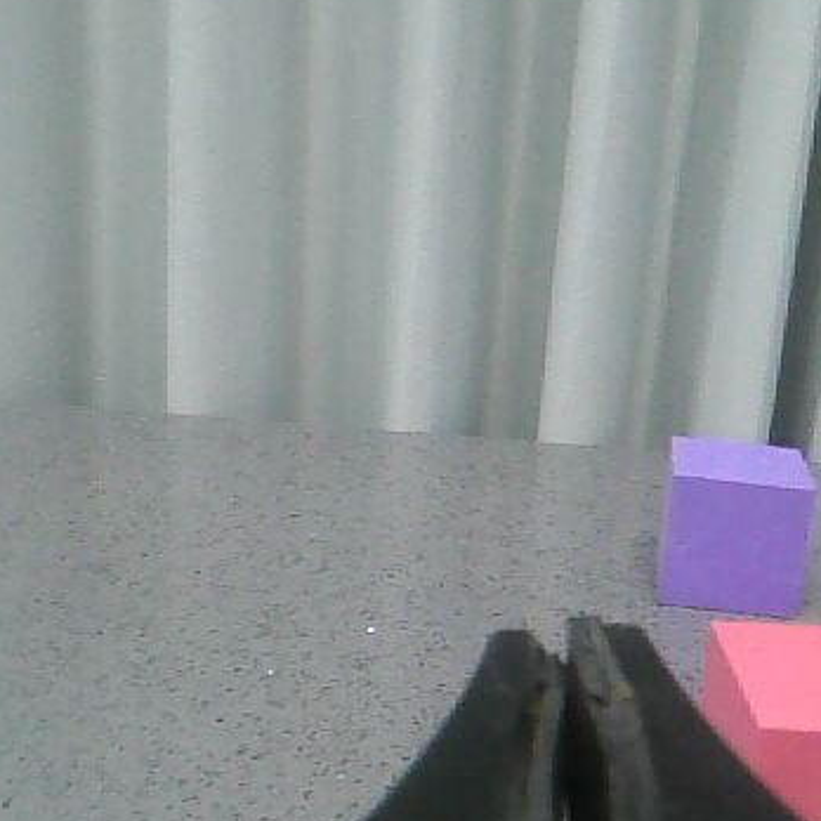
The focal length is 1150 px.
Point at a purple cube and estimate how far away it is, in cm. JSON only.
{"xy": [734, 550], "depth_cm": 49.5}
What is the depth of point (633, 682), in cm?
9.9
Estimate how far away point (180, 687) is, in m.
0.405
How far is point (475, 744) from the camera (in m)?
0.089
